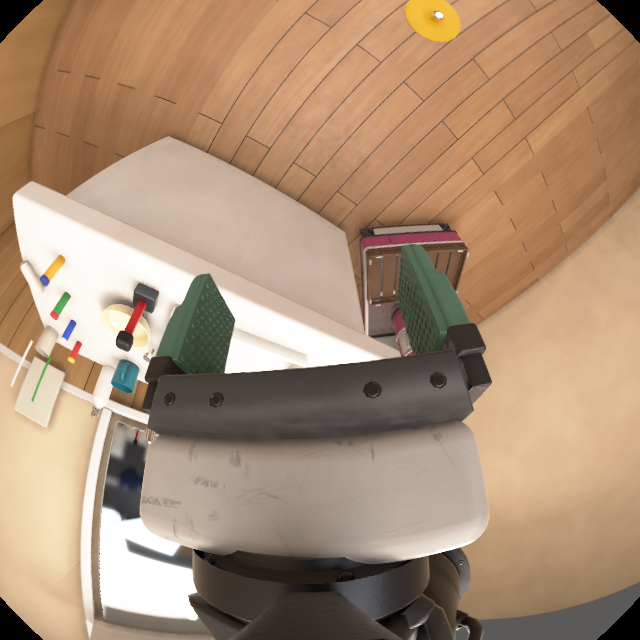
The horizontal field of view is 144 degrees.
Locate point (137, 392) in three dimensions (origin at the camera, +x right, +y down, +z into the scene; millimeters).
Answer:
(-874, 347, 969)

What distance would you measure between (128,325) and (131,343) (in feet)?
0.132

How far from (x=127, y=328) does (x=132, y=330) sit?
0.038 ft

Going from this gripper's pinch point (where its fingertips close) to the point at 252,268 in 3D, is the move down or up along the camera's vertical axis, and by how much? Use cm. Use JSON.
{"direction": "up", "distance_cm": 13.0}

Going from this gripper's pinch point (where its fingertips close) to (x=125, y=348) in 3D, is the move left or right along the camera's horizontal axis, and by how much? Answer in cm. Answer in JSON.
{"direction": "left", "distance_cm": 36.2}

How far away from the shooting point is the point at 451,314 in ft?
0.264

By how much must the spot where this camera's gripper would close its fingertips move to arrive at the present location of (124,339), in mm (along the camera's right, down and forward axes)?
(-358, 54, 248)

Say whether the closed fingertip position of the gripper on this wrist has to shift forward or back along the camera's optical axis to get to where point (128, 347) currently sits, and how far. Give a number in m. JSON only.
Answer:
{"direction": "forward", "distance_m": 0.255}

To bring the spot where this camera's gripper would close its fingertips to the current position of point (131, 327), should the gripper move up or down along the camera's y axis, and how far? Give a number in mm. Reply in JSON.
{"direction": "down", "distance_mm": 33}

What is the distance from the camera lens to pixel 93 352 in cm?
66.3

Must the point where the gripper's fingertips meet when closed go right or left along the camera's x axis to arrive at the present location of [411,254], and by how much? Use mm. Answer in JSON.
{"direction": "right", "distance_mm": 47}

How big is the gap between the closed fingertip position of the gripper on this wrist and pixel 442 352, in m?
0.081

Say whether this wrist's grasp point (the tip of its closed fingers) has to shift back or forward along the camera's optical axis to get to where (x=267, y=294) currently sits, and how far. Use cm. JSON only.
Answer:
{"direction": "forward", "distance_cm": 43.7}

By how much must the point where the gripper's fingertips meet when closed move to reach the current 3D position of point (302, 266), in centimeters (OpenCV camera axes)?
(-5.4, -16.8, 74.1)

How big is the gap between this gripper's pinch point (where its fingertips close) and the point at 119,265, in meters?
0.505

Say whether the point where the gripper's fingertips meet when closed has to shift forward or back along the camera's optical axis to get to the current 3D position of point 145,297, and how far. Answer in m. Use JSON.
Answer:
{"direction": "forward", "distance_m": 0.313}

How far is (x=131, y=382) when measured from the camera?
0.672 m

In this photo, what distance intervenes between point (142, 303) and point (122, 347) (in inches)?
4.26

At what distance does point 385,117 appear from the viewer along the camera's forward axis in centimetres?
85.1

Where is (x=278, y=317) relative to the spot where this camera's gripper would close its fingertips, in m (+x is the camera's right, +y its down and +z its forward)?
(-0.085, 0.012, 0.427)
